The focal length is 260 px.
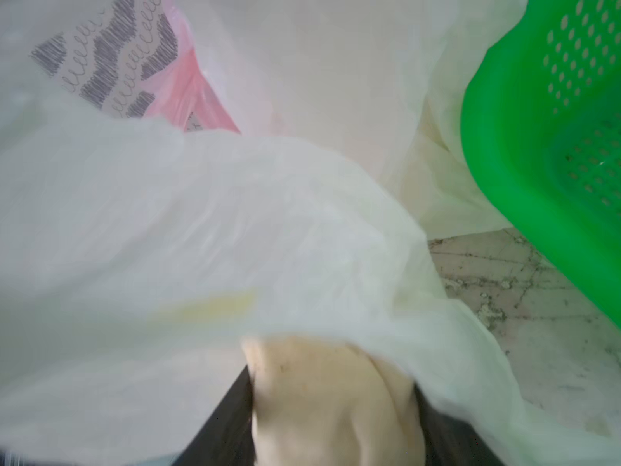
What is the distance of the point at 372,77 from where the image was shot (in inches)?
4.09

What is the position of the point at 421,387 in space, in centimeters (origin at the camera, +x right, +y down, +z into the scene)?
(3.4, 4.3, 7.7)

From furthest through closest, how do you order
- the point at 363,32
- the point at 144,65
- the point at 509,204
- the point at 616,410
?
the point at 144,65 > the point at 616,410 > the point at 509,204 > the point at 363,32

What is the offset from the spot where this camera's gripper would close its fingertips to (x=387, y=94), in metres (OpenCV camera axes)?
(0.025, -0.104, 0.013)

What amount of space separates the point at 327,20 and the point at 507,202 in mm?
110

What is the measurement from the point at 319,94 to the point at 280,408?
0.109 m

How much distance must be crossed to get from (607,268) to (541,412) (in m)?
0.134

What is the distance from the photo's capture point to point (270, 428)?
76 millimetres

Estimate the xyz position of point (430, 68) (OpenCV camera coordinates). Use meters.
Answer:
(0.049, -0.062, 0.101)

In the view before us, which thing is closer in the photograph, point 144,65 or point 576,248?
point 576,248

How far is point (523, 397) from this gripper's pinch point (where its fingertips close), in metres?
0.178

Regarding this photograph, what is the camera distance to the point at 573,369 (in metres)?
0.162

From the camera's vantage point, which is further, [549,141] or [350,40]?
[549,141]

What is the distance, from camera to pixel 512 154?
0.131 metres

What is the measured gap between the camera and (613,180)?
0.503ft

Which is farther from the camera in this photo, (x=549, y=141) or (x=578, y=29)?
(x=549, y=141)

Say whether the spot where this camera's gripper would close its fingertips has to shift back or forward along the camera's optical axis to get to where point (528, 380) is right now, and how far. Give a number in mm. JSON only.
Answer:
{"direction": "forward", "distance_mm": 81}

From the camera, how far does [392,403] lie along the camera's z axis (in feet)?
0.251

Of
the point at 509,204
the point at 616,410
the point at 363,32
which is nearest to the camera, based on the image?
the point at 363,32

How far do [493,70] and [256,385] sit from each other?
0.171 m

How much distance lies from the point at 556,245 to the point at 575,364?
11.7 centimetres

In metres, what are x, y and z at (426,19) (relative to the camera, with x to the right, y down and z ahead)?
(0.042, -0.071, 0.088)

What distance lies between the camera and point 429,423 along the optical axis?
7.1 centimetres

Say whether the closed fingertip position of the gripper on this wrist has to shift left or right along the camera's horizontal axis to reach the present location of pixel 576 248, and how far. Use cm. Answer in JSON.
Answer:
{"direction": "right", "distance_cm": 10.5}

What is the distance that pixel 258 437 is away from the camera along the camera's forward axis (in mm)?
78

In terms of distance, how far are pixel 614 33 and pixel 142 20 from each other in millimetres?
516

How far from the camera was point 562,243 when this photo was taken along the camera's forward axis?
0.105 metres
